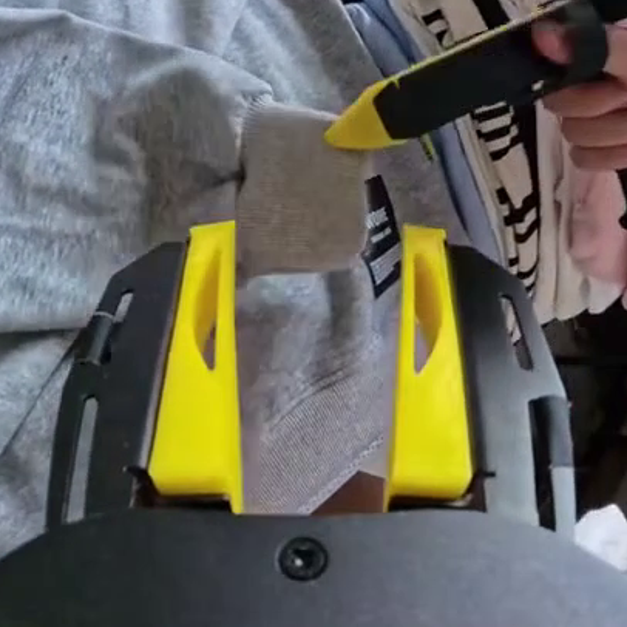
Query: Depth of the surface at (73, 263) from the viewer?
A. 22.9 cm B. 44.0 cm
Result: A. 22.9 cm
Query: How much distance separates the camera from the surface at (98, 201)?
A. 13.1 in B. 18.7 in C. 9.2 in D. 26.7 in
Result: C. 9.2 in
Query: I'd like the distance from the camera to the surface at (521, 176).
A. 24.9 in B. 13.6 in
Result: B. 13.6 in
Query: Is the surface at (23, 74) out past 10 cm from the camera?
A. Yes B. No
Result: A. Yes
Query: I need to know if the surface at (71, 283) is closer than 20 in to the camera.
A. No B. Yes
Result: B. Yes
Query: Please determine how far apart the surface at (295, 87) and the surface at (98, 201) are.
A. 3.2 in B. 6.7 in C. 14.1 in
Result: B. 6.7 in
